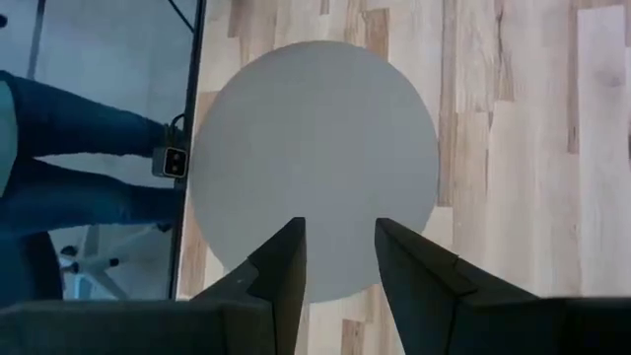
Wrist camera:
the spot at pixel [575, 85] distance to camera: 1.2 ft
the spot at pixel [144, 261] → the spot at pixel [140, 105] length: 2.6 ft
closer to camera (the spot at pixel [140, 105] vs the spot at pixel [54, 49]): the spot at pixel [140, 105]
the spot at pixel [54, 49] → the spot at pixel [575, 85] length: 8.2 ft
the spot at pixel [142, 257] or the spot at pixel [339, 299] in front: the spot at pixel [339, 299]
the spot at pixel [144, 261] range from camera: 4.9 ft
the spot at pixel [258, 147] z distance from camera: 1.6 ft
true distance the spot at pixel [258, 147] to the spot at pixel [142, 257]: 4.3 ft
